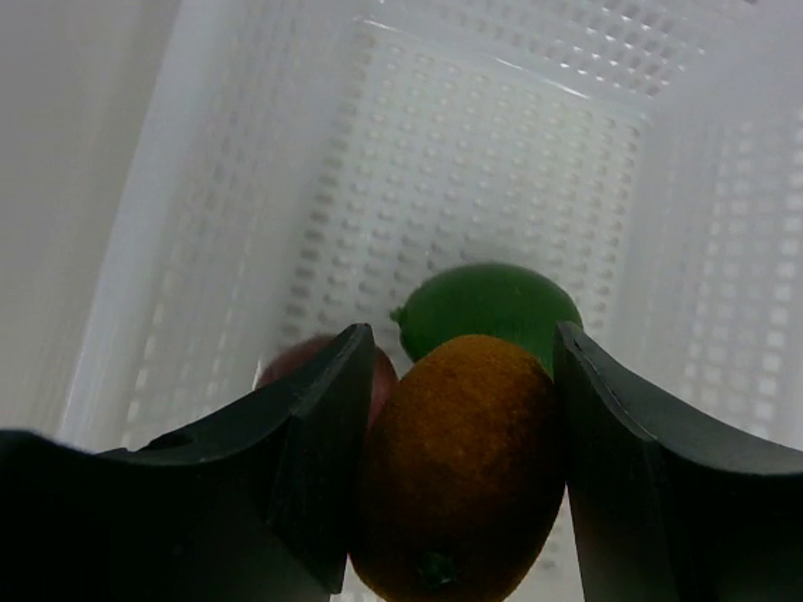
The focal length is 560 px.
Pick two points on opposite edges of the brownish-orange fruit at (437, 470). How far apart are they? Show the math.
True span ≈ 4.3 cm
Edges: (359, 464), (564, 480)
Span in pixels = √((564 - 359)² + (480 - 464)²) = 206 px
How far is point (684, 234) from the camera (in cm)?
29.5
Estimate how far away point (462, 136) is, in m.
0.295
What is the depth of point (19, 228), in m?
0.245
